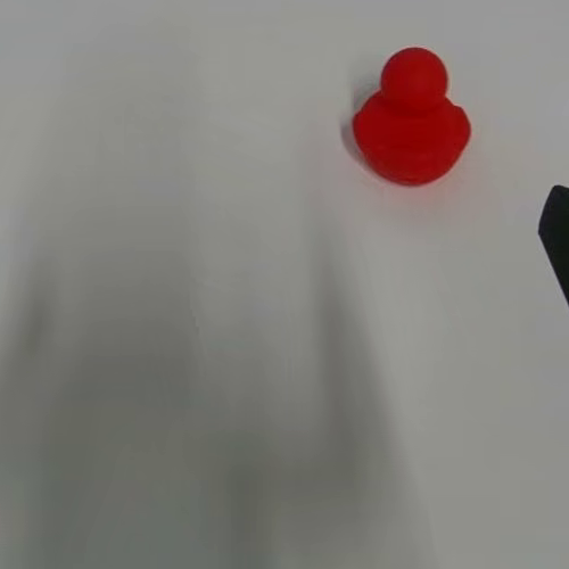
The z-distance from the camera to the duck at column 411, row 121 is 11.2 in.
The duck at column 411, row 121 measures 1.7 in across.
